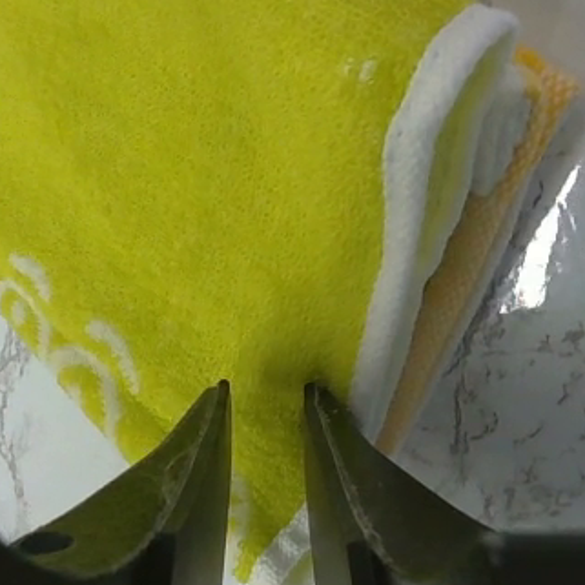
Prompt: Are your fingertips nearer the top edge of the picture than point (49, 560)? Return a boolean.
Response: True.

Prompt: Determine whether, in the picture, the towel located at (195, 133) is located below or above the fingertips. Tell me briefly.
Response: In the picture, the towel located at (195, 133) is above the fingertips.

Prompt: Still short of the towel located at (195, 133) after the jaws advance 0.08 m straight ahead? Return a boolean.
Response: False

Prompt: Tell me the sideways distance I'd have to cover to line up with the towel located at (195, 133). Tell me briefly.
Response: It's 0.014 m to the left.

